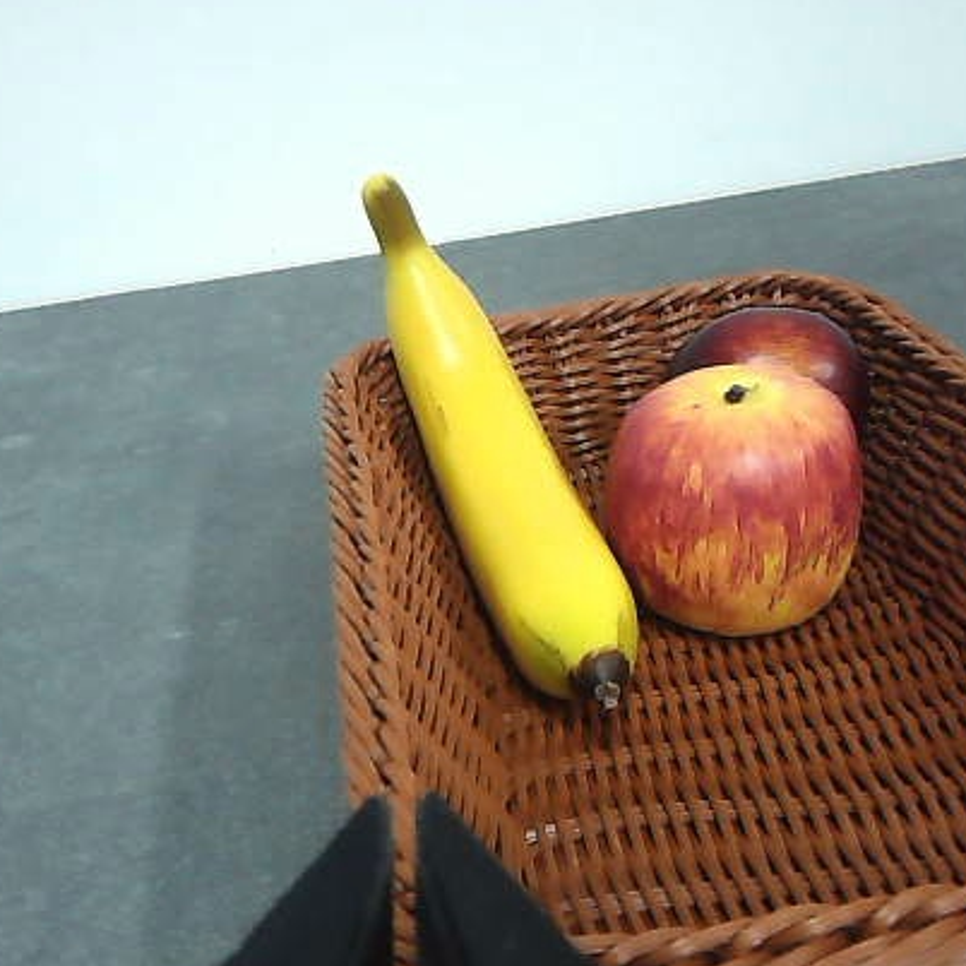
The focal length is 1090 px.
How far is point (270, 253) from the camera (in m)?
0.709
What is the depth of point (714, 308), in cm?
40.5
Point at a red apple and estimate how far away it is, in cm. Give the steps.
Pixel: (731, 498)
Endpoints: (732, 366), (732, 635)
Apparent span = 635 - 366 = 269 px
Actual span ≈ 7.5 cm
Depth = focal length · actual span / apparent span = 1090 · 7.5 / 269 = 30.4 cm
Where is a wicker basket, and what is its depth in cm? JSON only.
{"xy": [964, 902], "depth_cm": 17.6}
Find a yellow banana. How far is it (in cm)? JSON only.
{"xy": [503, 481], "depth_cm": 32.2}
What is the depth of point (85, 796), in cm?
31.0
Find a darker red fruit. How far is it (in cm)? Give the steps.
Pixel: (777, 344)
Endpoints: (700, 330), (863, 378)
Apparent span = √((863 - 700)² + (378 - 330)²) = 170 px
Actual span ≈ 5.1 cm
Depth = focal length · actual span / apparent span = 1090 · 5.1 / 170 = 32.7 cm
